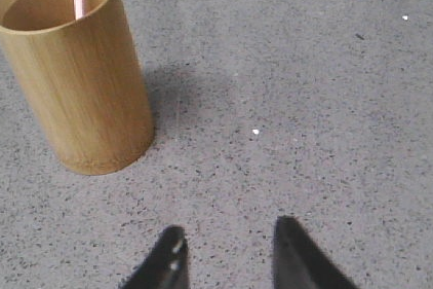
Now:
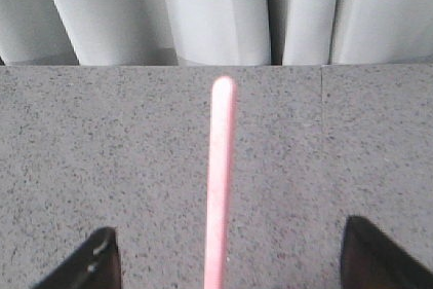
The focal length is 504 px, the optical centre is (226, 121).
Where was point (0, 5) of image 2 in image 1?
out of view
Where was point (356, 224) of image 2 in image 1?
on the gripper
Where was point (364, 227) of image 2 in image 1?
on the gripper
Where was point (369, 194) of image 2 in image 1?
[218, 14]
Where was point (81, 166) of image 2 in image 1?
hidden
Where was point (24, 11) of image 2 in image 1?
out of view
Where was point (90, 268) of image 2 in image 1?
on the gripper
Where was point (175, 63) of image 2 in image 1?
out of view
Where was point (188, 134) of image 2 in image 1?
out of view
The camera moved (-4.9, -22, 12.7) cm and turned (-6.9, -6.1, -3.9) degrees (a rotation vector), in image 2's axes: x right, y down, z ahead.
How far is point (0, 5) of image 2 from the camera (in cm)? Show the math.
Same point in image 1: out of view, so can't triangulate
Depth by eye ≈ 46.5 cm
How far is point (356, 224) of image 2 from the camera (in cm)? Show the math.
Same point in image 1: it moves with the camera, so can't triangulate
Depth by eye ≈ 10.8 cm
